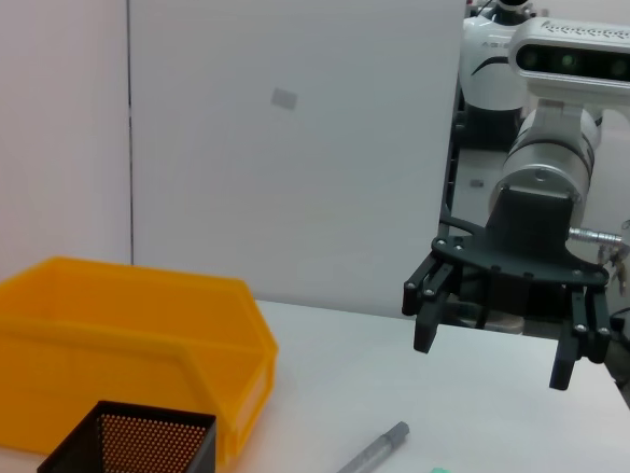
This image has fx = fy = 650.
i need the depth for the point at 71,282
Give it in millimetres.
593mm
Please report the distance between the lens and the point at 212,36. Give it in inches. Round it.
32in
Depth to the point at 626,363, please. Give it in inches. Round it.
106in
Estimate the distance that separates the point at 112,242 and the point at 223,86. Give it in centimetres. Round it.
25cm
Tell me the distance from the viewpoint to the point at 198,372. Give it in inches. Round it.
17in
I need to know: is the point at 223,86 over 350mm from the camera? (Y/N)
Y
